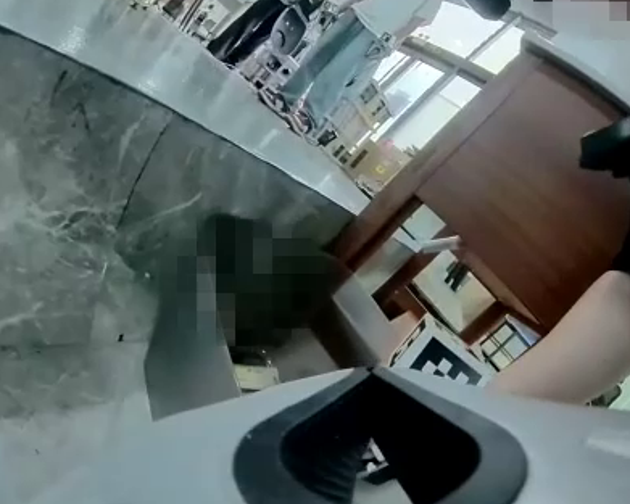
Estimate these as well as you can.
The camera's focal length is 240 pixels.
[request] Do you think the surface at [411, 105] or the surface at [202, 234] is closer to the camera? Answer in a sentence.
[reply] I'd say the surface at [202, 234].
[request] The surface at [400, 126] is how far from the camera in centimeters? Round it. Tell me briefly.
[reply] Roughly 337 centimeters from the viewpoint.
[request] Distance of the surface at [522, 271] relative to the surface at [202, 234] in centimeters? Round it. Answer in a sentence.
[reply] That's roughly 41 centimeters.
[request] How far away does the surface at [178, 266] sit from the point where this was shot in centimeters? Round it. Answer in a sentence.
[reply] It's 25 centimeters away.
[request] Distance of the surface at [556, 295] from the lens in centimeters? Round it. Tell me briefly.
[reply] Around 24 centimeters.
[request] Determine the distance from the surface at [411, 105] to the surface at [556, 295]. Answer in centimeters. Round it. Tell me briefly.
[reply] About 403 centimeters apart.
